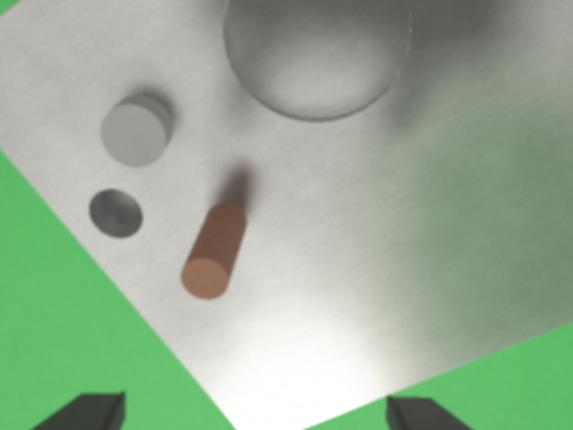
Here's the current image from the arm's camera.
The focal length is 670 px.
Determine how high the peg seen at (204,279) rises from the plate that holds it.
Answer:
About 3.1 centimetres
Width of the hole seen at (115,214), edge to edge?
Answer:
About 1.7 centimetres
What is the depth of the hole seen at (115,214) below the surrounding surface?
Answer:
About 1.2 centimetres
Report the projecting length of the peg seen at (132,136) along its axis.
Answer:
About 0.8 centimetres
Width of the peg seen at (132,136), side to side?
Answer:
About 1.9 centimetres
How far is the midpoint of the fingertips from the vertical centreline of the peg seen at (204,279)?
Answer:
About 2.0 centimetres
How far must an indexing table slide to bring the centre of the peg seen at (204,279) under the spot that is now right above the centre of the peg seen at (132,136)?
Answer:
About 3.8 centimetres
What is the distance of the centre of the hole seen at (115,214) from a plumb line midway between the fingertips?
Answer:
About 5.5 centimetres
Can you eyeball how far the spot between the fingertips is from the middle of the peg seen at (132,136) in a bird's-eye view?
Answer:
About 5.1 centimetres
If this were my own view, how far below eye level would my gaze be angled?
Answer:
About 61°
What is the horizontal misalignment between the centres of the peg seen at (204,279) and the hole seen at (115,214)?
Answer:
About 3.4 centimetres
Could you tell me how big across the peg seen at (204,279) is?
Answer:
About 1.3 centimetres
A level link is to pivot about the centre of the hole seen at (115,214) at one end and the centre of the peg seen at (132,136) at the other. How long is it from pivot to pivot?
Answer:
About 3.1 centimetres
